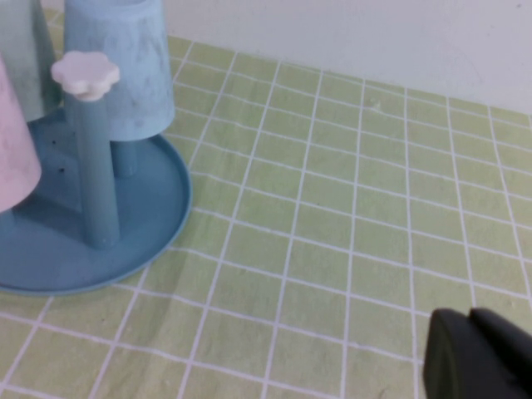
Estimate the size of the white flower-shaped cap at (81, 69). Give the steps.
Actual size ≈ 3.0 cm
Edge pixels: (66, 54), (105, 93)
Size in the image = √((105 − 66)² + (93 − 54)²) = 55 px
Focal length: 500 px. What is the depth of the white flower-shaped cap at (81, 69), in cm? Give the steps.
Distance from the camera = focal length × actual size ÷ size in the image = 500 × 3.0 ÷ 55 = 27.3 cm
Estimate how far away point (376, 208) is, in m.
0.44
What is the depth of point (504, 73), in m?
0.56
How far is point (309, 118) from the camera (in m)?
0.51
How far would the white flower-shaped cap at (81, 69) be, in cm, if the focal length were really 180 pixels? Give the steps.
Distance from the camera = focal length × actual size ÷ size in the image = 180 × 3.0 ÷ 55 = 9.8 cm
